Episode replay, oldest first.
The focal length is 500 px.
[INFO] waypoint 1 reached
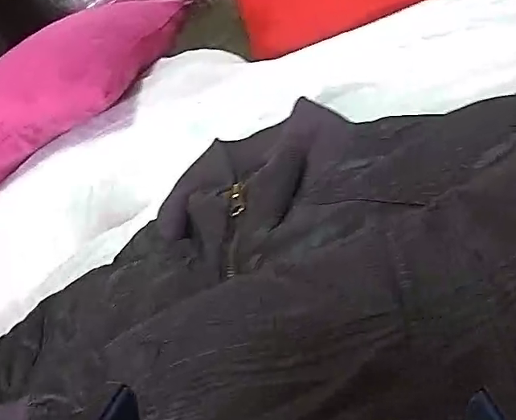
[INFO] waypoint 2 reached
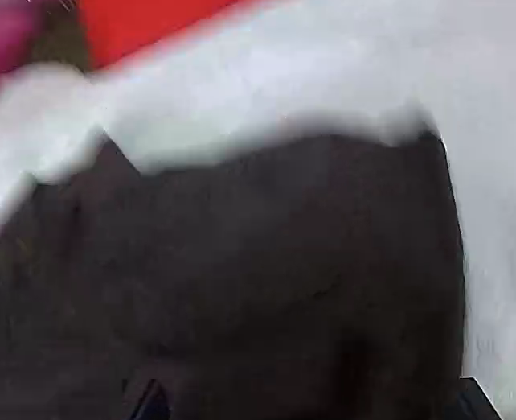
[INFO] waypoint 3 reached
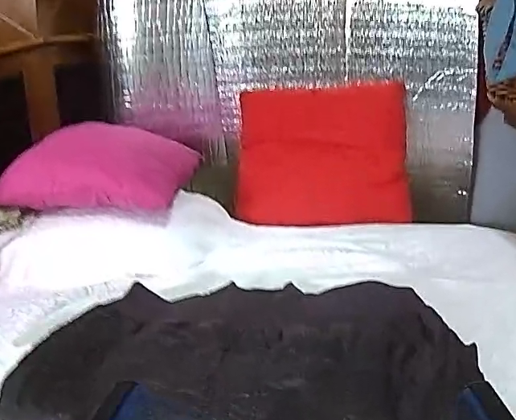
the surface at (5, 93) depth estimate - 44.5 inches
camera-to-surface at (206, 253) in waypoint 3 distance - 35.5 inches
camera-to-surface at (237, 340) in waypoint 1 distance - 9.4 inches
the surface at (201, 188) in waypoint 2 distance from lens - 10.2 inches
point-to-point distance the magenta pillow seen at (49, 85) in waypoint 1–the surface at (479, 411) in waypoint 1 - 21.3 inches
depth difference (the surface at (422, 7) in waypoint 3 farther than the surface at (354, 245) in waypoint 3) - 7.1 inches
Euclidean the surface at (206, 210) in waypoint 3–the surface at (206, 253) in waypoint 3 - 5.1 inches
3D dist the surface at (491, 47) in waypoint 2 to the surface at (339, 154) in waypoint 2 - 5.7 inches
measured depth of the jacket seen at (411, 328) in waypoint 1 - 7.5 inches
